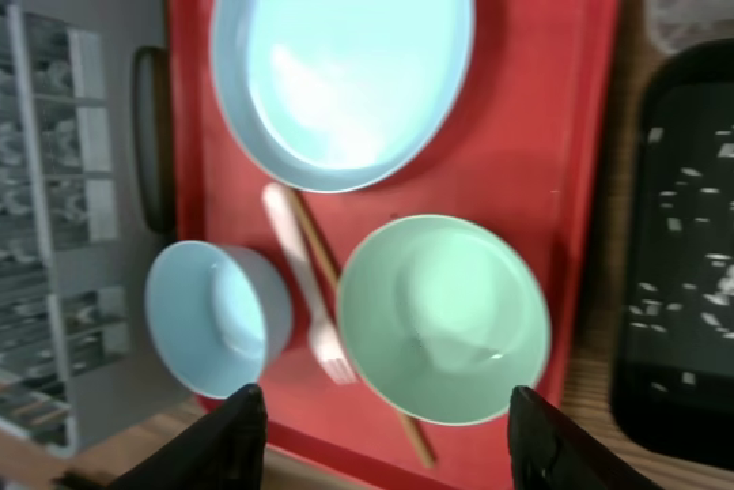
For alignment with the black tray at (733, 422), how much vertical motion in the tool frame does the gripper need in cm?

down by 10.6

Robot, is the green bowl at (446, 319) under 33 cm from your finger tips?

yes

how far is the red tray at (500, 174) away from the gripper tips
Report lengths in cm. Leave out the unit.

19.3

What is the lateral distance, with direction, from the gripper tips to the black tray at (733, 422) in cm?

right by 17.9

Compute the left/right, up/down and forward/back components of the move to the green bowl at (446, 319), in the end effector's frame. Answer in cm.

right by 3.8 / down by 9.1 / forward by 16.8

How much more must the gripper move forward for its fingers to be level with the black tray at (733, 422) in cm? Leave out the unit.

9.6

